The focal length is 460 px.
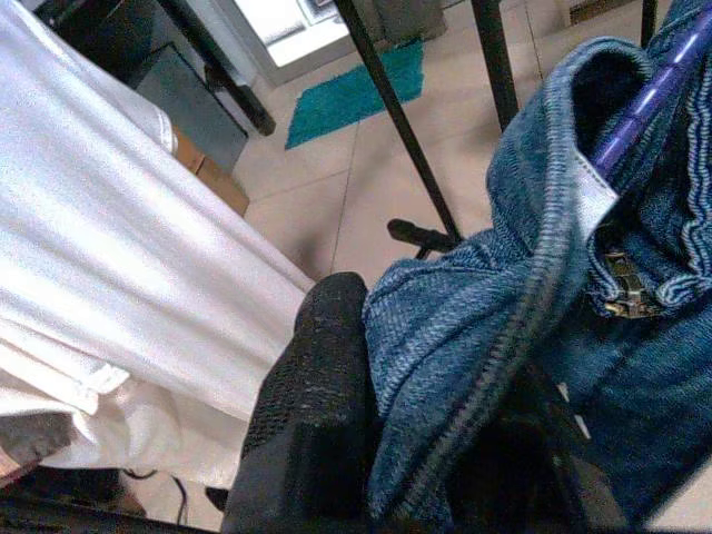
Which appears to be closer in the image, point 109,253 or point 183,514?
point 109,253

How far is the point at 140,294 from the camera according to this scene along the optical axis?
1.399 feet

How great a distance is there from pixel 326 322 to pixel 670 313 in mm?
67

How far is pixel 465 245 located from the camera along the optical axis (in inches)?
3.10

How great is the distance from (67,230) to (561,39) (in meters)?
1.15

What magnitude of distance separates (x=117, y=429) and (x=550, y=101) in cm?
43.5

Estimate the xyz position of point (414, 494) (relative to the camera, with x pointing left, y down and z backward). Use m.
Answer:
(-0.007, 0.028, -0.056)

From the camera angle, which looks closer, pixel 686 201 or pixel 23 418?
pixel 686 201

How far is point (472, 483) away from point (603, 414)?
0.188 ft

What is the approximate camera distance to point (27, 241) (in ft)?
1.14

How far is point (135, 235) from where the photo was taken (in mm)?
447

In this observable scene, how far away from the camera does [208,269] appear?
53.6 cm

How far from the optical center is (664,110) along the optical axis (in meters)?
0.07

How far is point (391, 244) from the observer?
3.307 ft

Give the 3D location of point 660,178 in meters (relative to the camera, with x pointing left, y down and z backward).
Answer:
(-0.053, -0.016, -0.079)

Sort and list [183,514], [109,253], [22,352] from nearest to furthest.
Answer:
[22,352], [109,253], [183,514]

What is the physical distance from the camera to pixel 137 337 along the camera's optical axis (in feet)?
1.28
